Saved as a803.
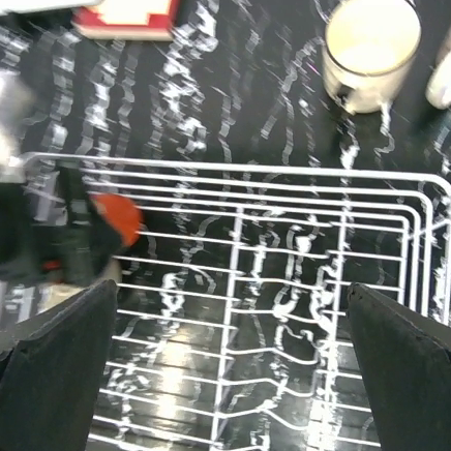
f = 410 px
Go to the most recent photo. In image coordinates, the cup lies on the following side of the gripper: right.
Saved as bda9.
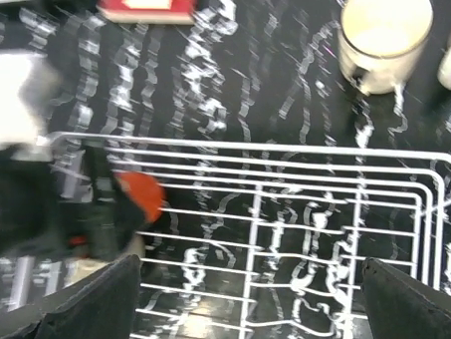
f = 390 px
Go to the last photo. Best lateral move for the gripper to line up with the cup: right.
